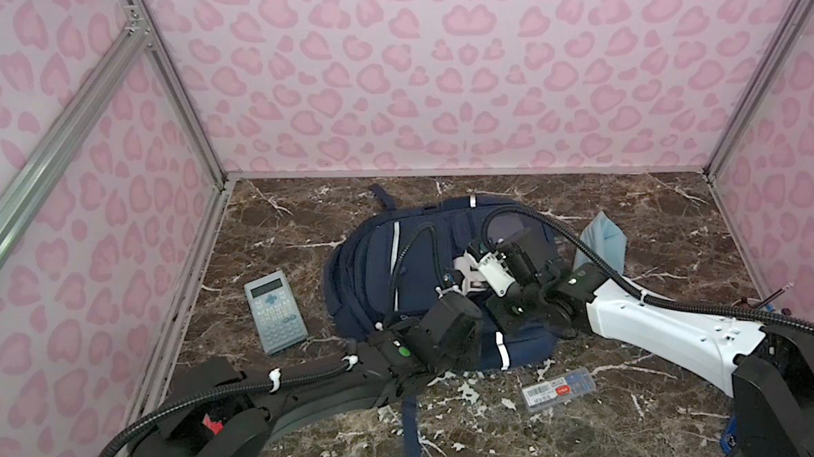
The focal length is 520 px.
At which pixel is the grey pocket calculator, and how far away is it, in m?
(280, 323), 0.970 m
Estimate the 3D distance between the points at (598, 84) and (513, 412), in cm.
68.0
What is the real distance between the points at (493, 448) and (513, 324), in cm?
21.7
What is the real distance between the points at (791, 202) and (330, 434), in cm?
96.6
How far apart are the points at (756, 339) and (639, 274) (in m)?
0.573
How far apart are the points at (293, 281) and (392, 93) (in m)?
0.443
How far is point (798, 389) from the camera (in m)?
0.492
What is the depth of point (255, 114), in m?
1.140
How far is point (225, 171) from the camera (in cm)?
126.6
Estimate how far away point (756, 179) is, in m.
1.126
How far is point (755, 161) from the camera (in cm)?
112.7
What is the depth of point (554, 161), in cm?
125.4
